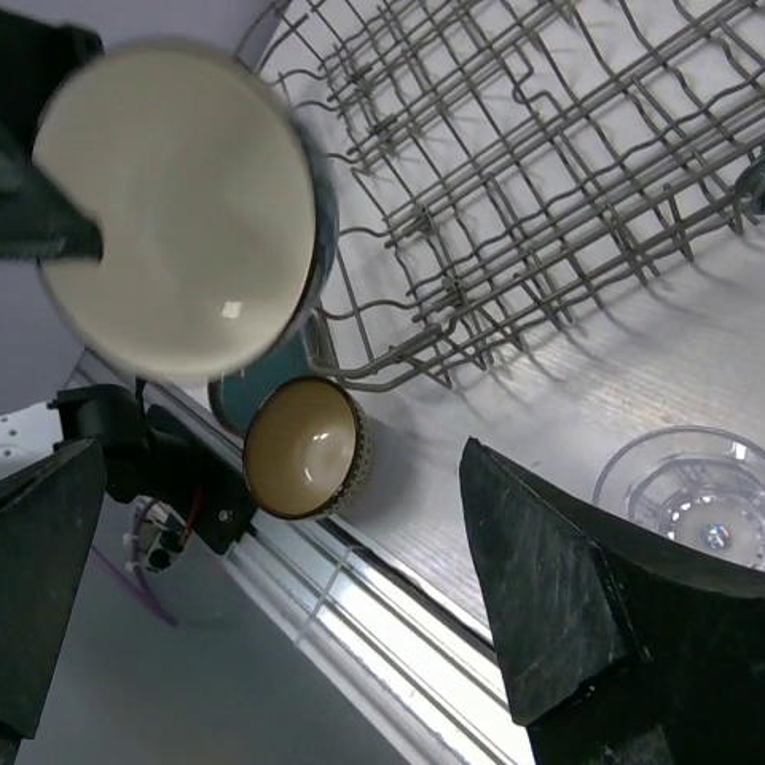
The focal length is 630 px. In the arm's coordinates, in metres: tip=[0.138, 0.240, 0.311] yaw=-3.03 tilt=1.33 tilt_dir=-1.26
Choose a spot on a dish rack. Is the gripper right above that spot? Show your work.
Dish rack: pixel (534, 166)
Spot straight below the gripper: (621, 563)
Gap right in the image: about -0.011 m
Gap up in the image: about 0.301 m
Image right, in the arm's axes = (cos(yaw), sin(yaw)) = (cos(-3.03), sin(-3.03)) = (-0.994, -0.111)
Image up, in the arm's axes = (-sin(yaw), cos(yaw)) = (0.111, -0.994)
Move = gap right * image right + gap up * image up = -0.011 * (-0.994, -0.111) + 0.301 * (0.111, -0.994) = (0.044, -0.298) m
Target = tip + move = (0.138, 0.240) + (0.044, -0.298) = (0.182, -0.058) m
Length of the move = sqrt(0.044^2 + (-0.298)^2) = 0.301 m
Lined up (within 0.02 m)? 0.301 >= 0.02, so no
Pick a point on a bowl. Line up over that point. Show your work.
Bowl: pixel (308, 450)
Spot straight below the gripper: (621, 563)
Gap right in the image: about -0.218 m
Gap up in the image: about 0.103 m
Image right, in the arm's axes = (cos(yaw), sin(yaw)) = (cos(-3.03), sin(-3.03)) = (-0.994, -0.111)
Image up, in the arm's axes = (-sin(yaw), cos(yaw)) = (0.111, -0.994)
Move = gap right * image right + gap up * image up = -0.218 * (-0.994, -0.111) + 0.103 * (0.111, -0.994) = (0.228, -0.078) m
Target = tip + move = (0.138, 0.240) + (0.228, -0.078) = (0.366, 0.162) m
Length of the move = sqrt(0.228^2 + (-0.078)^2) = 0.241 m
Lined up before moving (within 0.02 m)? 0.241 >= 0.02, so no
